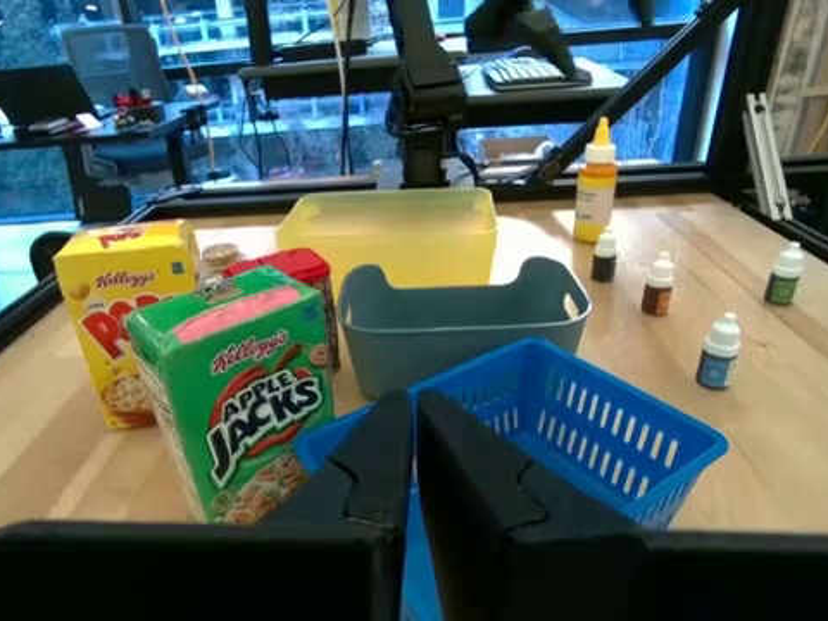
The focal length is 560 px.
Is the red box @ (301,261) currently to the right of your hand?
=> no
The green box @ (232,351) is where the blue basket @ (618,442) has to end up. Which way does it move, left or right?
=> left
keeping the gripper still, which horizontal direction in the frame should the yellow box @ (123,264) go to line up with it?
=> right
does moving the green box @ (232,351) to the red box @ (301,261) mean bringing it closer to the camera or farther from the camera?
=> farther
